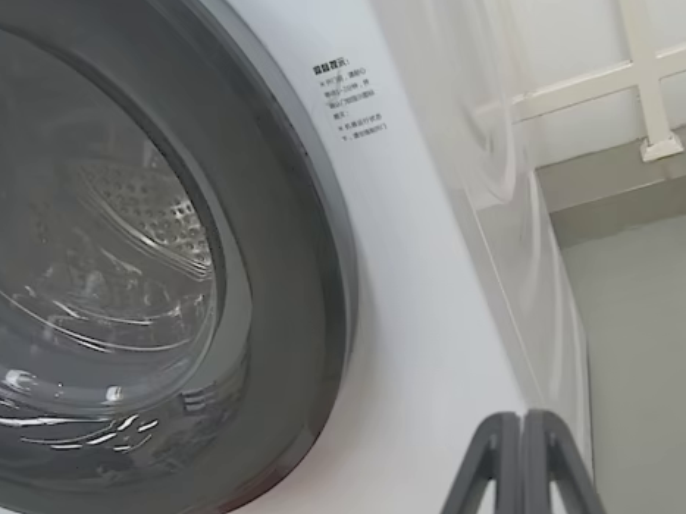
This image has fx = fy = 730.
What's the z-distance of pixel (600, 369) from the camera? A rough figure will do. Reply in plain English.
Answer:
The camera is 90 cm from pixel (600, 369).
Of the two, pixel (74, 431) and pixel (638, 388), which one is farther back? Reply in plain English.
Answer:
The more distant is pixel (638, 388).
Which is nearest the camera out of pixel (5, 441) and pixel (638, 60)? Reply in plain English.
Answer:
That would be pixel (5, 441).
